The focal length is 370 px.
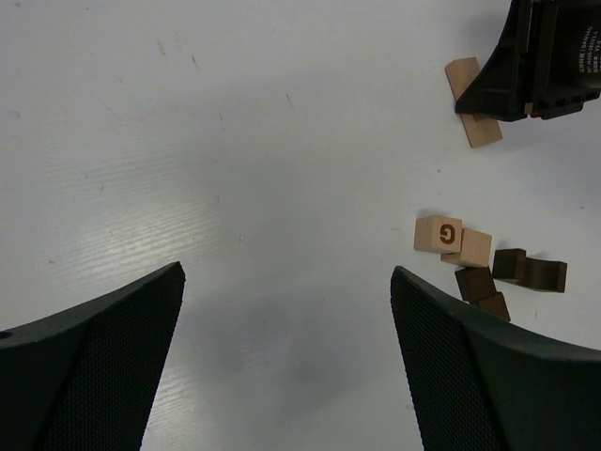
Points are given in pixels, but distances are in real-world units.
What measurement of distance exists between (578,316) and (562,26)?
0.287 m

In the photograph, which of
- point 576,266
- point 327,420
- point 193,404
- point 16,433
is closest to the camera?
point 16,433

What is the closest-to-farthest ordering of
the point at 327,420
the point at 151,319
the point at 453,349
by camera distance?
the point at 453,349
the point at 151,319
the point at 327,420

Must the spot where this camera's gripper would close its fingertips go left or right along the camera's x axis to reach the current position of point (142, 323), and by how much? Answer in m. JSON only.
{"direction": "left", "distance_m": 0.042}

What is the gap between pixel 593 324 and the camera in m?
0.386

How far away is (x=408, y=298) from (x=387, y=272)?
0.217 meters

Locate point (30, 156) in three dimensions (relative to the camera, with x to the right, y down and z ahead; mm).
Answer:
(-202, -54, 274)

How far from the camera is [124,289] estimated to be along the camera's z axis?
0.113m

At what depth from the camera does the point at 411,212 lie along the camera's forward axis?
347 mm

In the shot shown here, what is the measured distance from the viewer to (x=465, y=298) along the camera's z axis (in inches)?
13.62

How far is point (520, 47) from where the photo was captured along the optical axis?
0.901 feet

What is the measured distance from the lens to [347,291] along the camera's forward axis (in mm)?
323

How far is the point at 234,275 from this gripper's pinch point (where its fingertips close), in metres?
0.161

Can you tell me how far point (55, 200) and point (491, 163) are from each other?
1.306ft

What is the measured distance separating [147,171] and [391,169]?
21.5 cm

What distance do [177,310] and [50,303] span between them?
184 millimetres

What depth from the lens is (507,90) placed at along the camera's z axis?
306 millimetres

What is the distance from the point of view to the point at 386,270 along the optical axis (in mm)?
334

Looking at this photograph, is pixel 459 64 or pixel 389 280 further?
pixel 459 64

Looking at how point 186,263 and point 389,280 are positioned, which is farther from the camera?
point 389,280

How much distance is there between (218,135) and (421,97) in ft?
0.669

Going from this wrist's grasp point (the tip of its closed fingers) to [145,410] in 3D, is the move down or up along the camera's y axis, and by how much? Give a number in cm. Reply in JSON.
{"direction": "down", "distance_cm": 4.0}

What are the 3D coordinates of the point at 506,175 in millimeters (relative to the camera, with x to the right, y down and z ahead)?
(216, -55, 379)

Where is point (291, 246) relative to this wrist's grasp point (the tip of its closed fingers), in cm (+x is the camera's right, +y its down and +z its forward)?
(-0.1, -0.2, 16.6)

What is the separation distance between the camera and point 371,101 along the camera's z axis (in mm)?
349

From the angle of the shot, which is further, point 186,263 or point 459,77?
point 459,77

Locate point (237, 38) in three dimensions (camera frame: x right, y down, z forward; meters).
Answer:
(-0.055, -0.167, 0.323)
